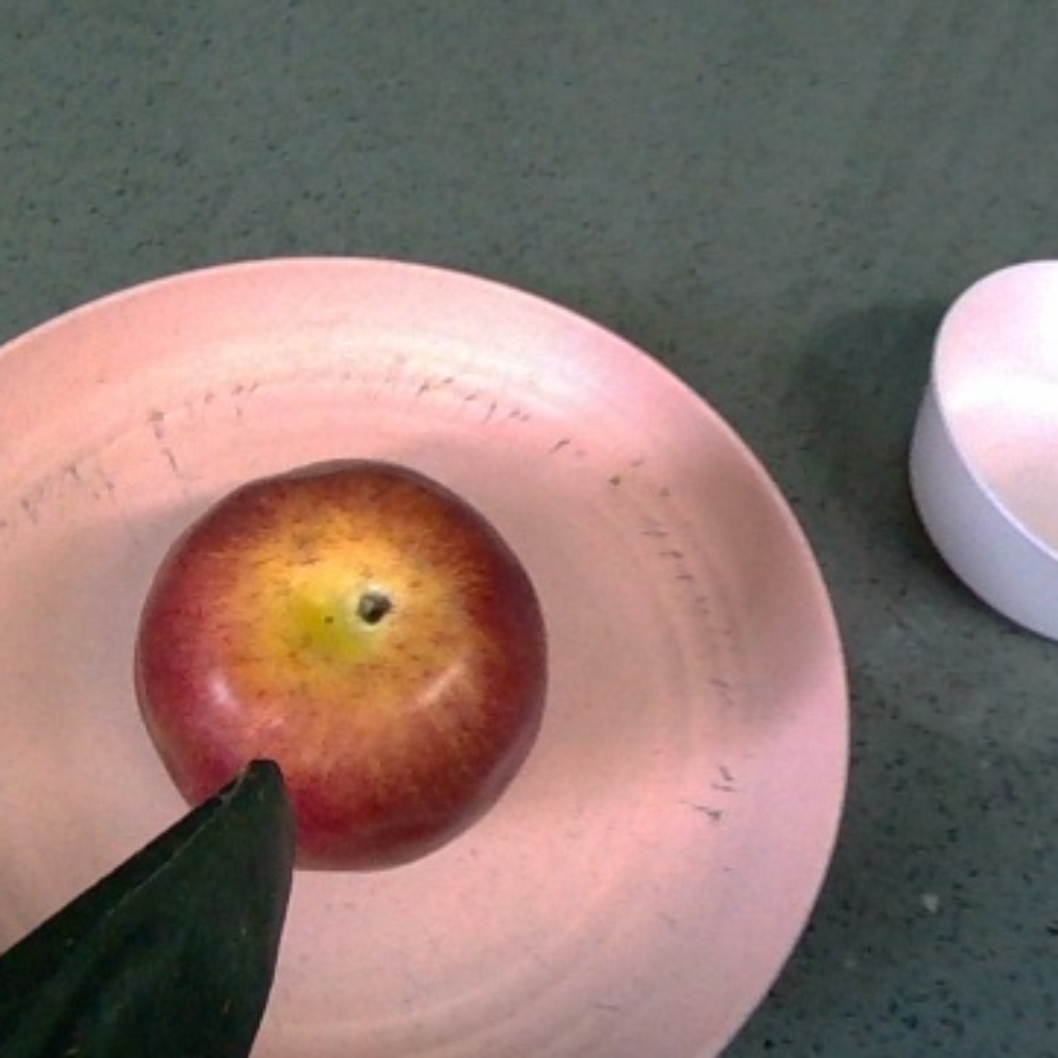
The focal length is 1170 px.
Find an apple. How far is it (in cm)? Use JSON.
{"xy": [340, 629], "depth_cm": 19.9}
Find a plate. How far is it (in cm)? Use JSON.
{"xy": [489, 1003], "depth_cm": 23.7}
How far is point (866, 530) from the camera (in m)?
0.33
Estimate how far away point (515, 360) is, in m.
0.31
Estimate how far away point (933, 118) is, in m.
0.45
